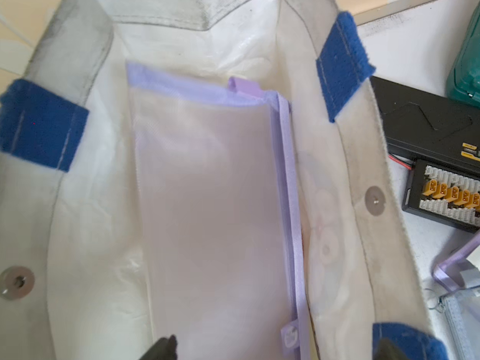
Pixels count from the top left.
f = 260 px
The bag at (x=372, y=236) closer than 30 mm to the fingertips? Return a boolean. False
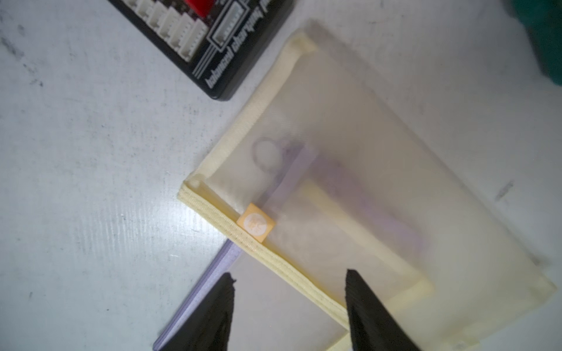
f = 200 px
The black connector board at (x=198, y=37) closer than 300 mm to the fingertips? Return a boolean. True
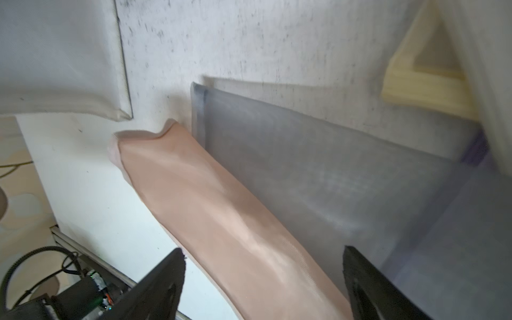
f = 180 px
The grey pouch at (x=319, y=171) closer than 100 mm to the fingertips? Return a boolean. True
